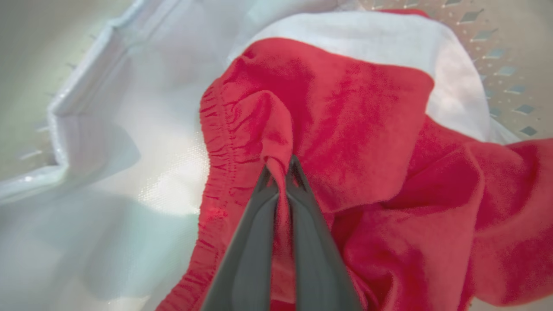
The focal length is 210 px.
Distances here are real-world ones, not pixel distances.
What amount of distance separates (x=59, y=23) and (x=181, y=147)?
0.166 m

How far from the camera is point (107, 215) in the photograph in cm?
11.3

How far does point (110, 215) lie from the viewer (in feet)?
0.374

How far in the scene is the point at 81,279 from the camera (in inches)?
3.99

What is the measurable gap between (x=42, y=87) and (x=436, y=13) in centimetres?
29.5

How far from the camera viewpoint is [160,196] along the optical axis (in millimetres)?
132

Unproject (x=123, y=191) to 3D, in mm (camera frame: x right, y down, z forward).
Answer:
(-87, 25, 118)

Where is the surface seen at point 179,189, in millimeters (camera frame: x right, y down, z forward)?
(-64, 27, 137)

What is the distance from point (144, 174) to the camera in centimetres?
12.3

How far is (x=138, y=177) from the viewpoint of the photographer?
12.1cm

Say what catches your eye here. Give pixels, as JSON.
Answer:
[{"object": "white cloth liner", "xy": [108, 151]}, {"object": "red garment", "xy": [345, 130]}]

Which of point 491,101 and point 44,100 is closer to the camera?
point 491,101

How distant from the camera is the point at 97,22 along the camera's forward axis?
171 millimetres

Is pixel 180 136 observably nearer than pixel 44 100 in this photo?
Yes

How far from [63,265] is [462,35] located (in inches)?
9.42

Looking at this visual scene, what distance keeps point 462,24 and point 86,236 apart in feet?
0.755

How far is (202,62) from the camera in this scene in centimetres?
11.9

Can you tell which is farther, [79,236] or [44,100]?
[44,100]
